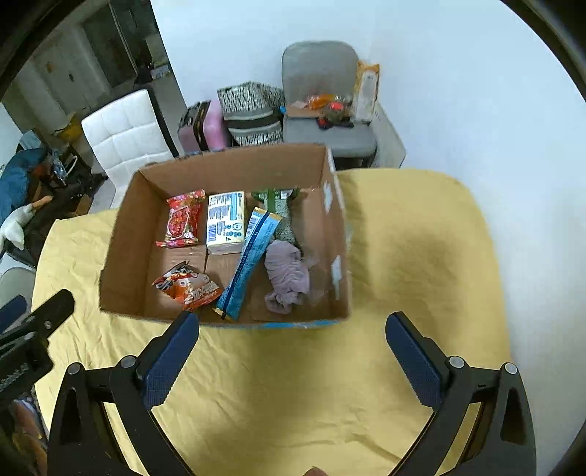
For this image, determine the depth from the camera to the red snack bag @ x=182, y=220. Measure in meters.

About 0.399 m

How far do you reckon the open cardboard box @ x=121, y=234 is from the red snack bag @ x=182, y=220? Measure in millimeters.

About 126 mm

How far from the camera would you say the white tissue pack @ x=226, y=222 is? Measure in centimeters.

About 38.1 cm

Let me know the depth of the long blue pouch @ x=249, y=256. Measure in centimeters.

About 36.9 cm

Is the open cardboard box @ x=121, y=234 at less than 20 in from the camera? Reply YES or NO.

YES

